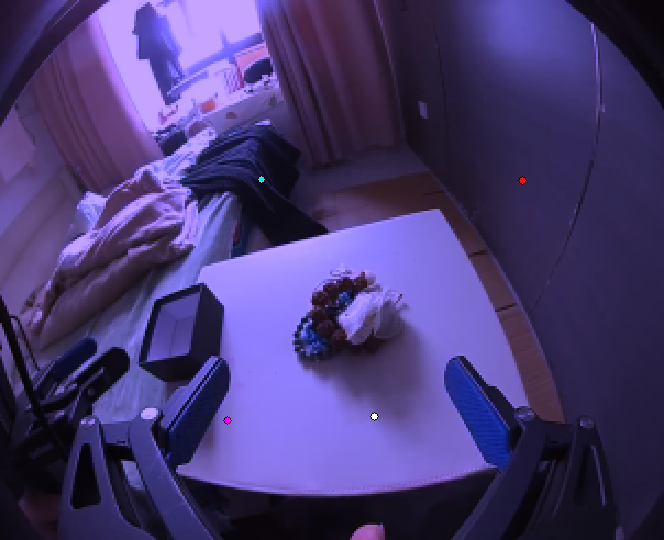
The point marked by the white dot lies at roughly 208 millimeters from the camera.
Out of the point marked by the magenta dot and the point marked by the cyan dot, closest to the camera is the point marked by the magenta dot.
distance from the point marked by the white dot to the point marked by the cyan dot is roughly 819 millimeters
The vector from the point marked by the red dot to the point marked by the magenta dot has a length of 802 millimeters.
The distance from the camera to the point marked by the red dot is 521 millimeters.
